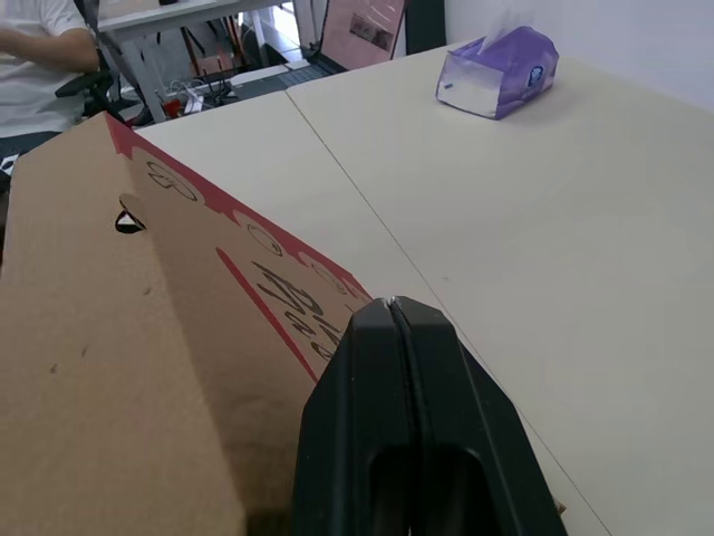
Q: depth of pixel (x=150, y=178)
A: 0.145 meters.
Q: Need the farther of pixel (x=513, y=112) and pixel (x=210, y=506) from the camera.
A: Pixel (x=513, y=112).
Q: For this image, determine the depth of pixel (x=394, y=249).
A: 0.381 meters.
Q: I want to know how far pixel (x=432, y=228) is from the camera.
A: 0.395 meters.
